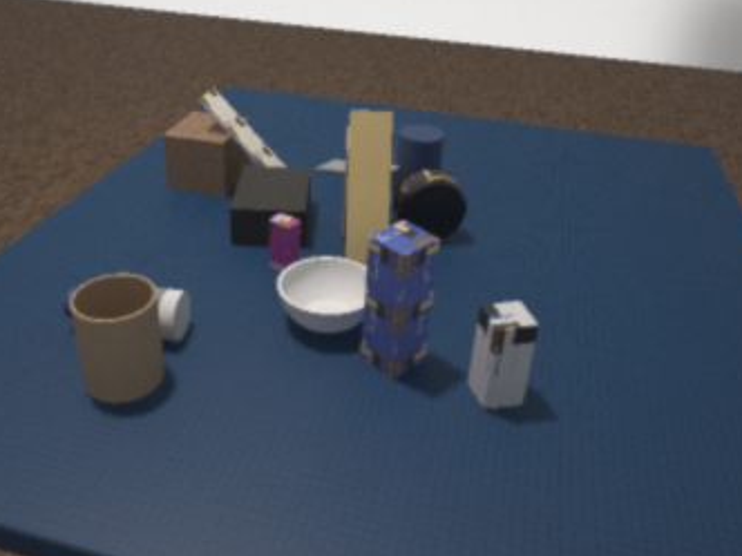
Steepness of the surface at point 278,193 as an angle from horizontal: 0 degrees
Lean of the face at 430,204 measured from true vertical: 0 degrees
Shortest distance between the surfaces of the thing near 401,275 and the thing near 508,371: 47 millimetres
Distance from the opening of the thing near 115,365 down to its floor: 76 millimetres
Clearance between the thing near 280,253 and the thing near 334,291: 33 millimetres
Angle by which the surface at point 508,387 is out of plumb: 0 degrees
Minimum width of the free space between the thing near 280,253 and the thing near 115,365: 178 millimetres
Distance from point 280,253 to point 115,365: 238 millimetres
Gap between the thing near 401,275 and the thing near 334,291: 15 millimetres
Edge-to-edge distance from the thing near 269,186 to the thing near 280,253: 35 millimetres
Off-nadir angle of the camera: 57 degrees
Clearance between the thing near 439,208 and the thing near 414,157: 120 millimetres
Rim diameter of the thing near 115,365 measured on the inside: 65 millimetres
